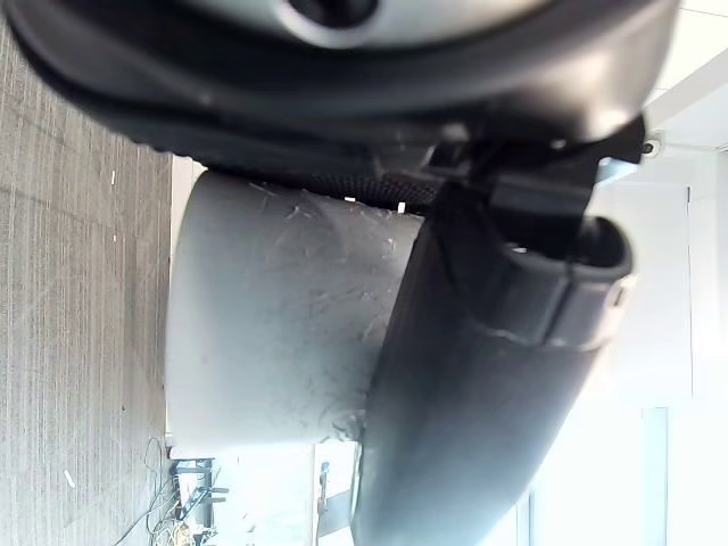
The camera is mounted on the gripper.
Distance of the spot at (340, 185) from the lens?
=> ~8.1 centimetres
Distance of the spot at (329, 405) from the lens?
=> ~8.0 centimetres
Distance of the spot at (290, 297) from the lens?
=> ~8.0 centimetres
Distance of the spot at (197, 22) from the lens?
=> ~4.0 centimetres
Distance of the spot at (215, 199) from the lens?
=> ~8.0 centimetres
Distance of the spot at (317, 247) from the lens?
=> ~8.2 centimetres
